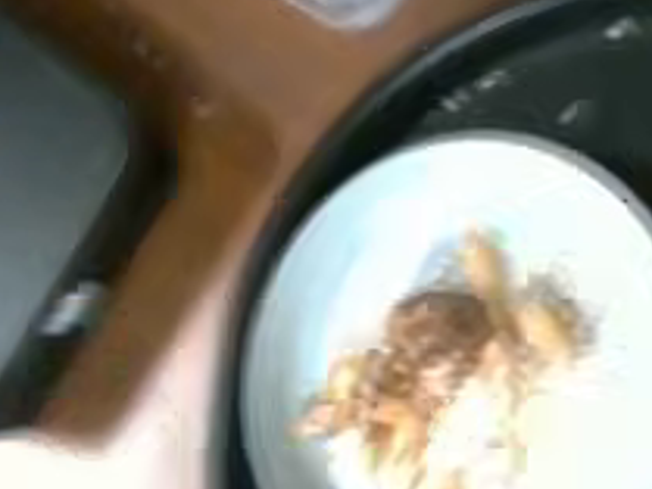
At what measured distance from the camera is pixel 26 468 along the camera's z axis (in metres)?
0.532

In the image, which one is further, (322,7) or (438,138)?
(322,7)

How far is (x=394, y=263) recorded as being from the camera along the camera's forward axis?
1.416 ft

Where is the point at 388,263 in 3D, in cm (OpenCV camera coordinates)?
(2.8, 0.8, 43.3)

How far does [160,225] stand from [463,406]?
0.192m

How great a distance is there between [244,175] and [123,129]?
58 mm

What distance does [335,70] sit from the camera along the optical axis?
1.560 ft

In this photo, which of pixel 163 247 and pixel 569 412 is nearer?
pixel 569 412

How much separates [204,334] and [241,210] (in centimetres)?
6.0

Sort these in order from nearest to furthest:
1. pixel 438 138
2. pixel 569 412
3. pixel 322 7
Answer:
1. pixel 569 412
2. pixel 438 138
3. pixel 322 7

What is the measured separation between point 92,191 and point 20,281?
0.062 meters

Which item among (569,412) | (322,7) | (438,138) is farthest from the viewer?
(322,7)

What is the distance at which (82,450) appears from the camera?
51.4cm

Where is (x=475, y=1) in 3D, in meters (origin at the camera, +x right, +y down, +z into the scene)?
(0.065, -0.104, 0.442)

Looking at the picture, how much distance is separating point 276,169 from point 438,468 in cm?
16.5

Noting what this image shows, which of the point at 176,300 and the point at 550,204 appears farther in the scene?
the point at 176,300

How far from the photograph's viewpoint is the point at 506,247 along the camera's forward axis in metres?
0.403

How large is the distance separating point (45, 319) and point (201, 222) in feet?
0.270

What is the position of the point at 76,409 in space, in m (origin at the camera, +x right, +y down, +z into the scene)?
(-0.119, 0.082, 0.521)

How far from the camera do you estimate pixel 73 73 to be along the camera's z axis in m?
0.532

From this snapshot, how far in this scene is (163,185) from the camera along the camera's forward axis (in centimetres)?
51.2

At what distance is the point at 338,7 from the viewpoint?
0.478 m

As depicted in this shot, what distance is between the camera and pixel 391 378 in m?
0.409
